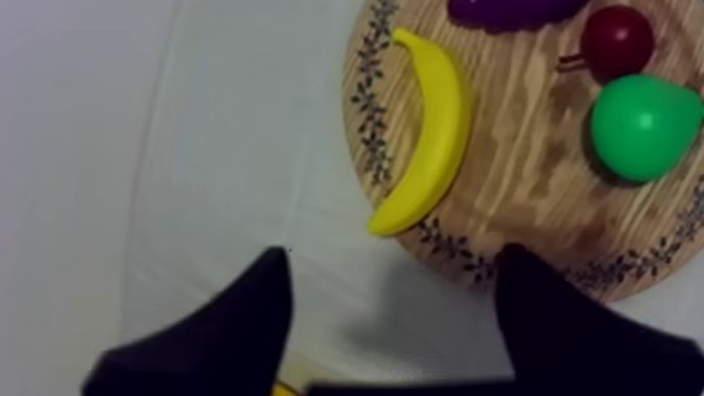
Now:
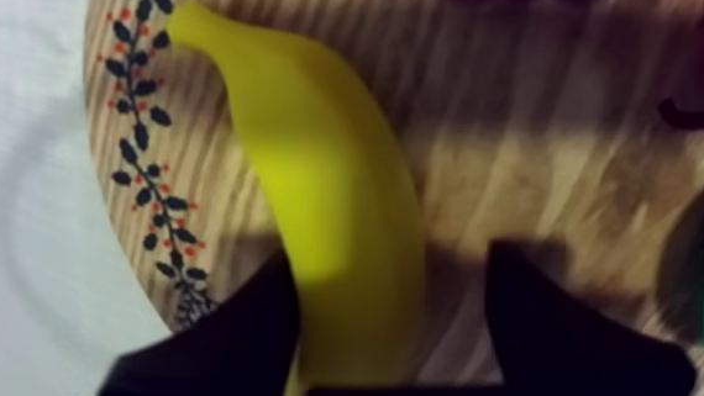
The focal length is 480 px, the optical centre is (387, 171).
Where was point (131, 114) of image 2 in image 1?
[365, 72]
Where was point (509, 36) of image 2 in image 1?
[509, 47]
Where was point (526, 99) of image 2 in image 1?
[516, 69]
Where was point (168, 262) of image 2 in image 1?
[368, 137]
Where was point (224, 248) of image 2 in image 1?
[396, 130]
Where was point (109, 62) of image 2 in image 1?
[359, 52]
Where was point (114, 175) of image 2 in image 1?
[351, 98]
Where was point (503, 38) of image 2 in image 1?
[507, 48]
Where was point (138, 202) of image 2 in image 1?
[360, 111]
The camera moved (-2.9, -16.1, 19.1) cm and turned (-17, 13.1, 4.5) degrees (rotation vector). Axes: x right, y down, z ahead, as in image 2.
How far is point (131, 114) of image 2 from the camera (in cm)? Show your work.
Match in image 1: (365, 72)
Lens distortion: too large to triangulate
Depth by eye: about 13.2 cm
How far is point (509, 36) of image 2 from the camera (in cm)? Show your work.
Match in image 1: (509, 47)
Lens distortion: too large to triangulate
Depth by eye: about 12.3 cm
